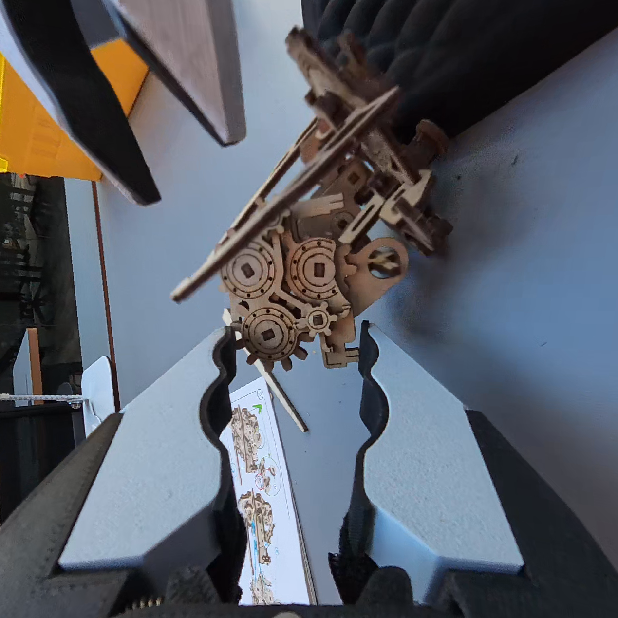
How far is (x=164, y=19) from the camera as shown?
72mm

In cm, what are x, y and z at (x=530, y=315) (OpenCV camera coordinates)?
(6.8, 0.3, 12.5)

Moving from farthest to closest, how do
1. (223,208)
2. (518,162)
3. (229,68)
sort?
1. (223,208)
2. (518,162)
3. (229,68)

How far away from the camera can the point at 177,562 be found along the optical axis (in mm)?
60

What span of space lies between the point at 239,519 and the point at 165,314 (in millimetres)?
188

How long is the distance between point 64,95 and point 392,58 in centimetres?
10.7

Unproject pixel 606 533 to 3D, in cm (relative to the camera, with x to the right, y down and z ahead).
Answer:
(8.3, 6.3, 10.4)

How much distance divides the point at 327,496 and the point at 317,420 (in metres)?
0.038

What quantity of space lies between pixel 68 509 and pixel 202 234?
0.807ft

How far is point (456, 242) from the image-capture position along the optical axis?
14.6 cm

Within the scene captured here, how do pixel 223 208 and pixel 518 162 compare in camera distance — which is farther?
pixel 223 208

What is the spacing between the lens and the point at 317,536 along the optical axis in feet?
0.616

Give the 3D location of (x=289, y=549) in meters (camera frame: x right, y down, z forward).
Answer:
(-0.012, 0.135, 0.201)

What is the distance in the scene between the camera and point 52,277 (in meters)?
4.455

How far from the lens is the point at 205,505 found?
66 mm

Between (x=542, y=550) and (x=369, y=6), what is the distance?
0.177 meters

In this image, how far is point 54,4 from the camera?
0.316ft

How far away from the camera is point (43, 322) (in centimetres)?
476.6

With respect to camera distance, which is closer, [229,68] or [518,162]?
[229,68]

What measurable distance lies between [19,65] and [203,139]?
0.212m

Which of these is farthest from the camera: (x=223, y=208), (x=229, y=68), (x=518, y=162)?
(x=223, y=208)

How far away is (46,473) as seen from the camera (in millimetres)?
1143
